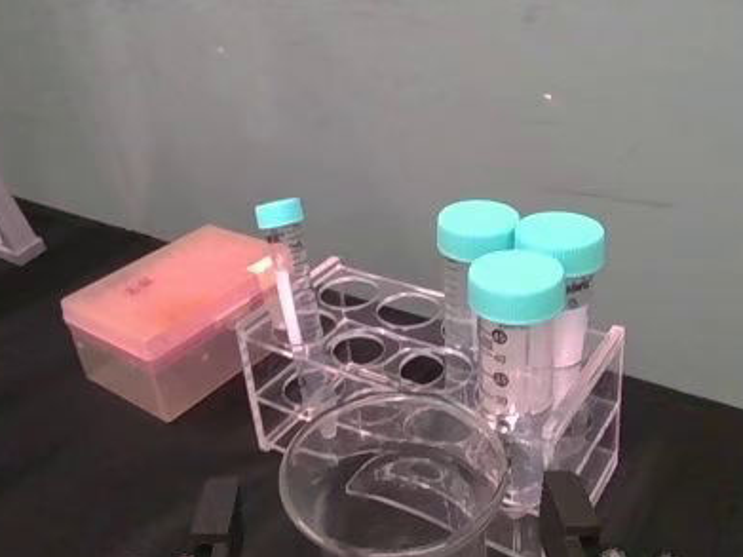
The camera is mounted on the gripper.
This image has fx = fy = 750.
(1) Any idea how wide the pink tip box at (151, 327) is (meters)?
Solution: 0.114 meters
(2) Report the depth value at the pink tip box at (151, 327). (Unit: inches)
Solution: 15.5 inches
